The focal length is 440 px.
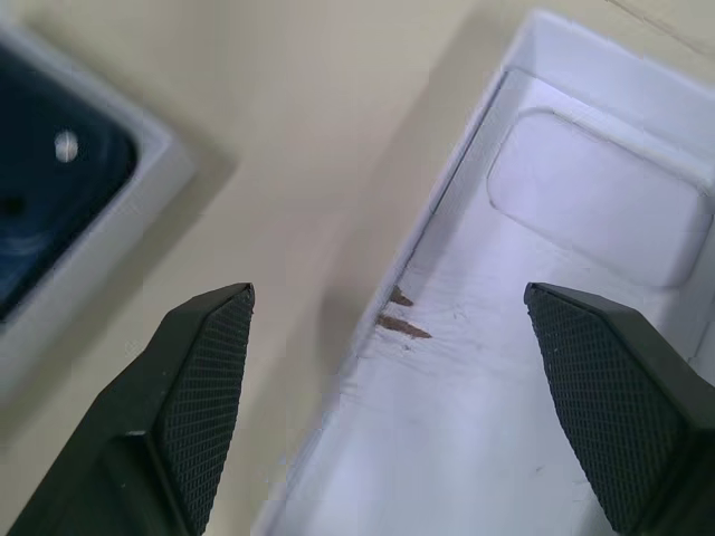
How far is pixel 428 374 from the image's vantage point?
0.129m

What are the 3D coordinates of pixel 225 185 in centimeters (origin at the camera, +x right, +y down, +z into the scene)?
(-3.9, -2.5, 13.6)

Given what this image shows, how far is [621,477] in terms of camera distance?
0.220 ft

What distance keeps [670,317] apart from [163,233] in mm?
159

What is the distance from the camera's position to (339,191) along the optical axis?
0.448 feet

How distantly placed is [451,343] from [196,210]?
87 millimetres

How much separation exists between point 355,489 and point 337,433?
0.015 meters

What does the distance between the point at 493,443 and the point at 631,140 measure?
0.112 m

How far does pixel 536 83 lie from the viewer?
153 mm

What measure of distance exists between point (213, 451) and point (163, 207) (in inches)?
3.27

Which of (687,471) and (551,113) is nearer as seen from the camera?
(687,471)

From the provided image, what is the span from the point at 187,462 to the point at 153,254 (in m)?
0.079

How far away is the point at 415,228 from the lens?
0.138m

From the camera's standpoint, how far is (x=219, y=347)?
7.8 cm

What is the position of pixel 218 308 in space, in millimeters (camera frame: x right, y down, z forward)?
(-24, 8, 81)

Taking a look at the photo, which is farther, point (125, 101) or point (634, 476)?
point (125, 101)

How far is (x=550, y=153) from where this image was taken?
0.148 metres

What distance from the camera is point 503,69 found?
146mm

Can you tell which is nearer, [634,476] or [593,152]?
[634,476]

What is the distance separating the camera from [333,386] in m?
0.125

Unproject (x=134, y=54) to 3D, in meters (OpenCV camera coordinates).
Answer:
(-0.070, -0.069, 0.142)
